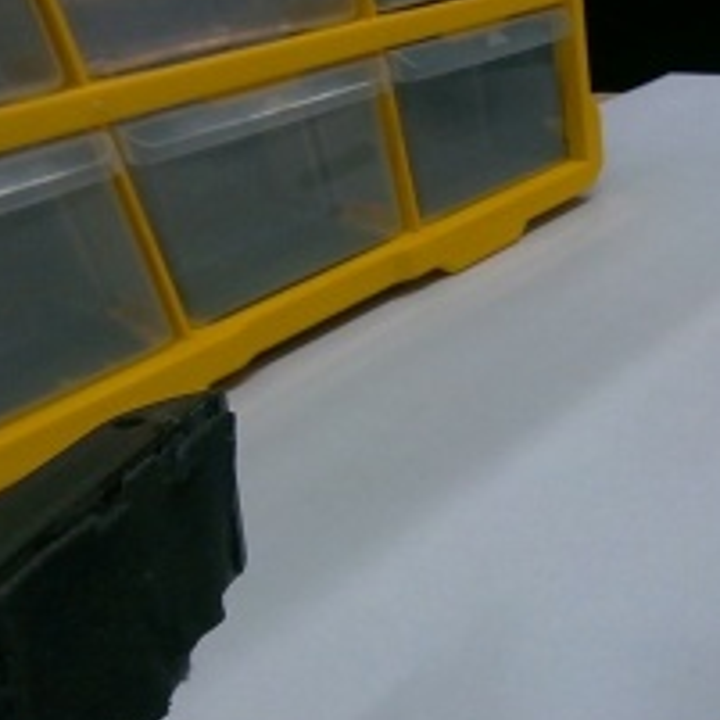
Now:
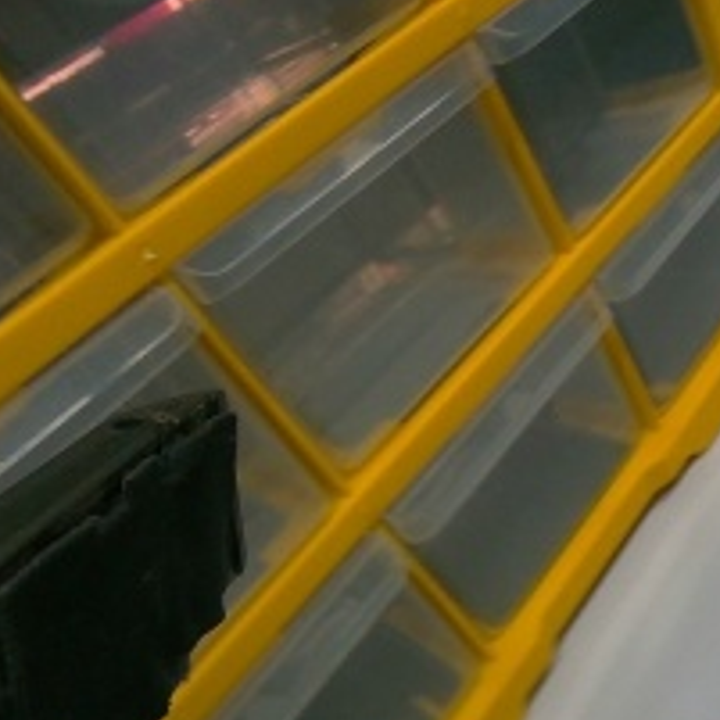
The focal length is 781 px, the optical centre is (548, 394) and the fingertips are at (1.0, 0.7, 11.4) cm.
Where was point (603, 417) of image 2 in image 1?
[375, 218]
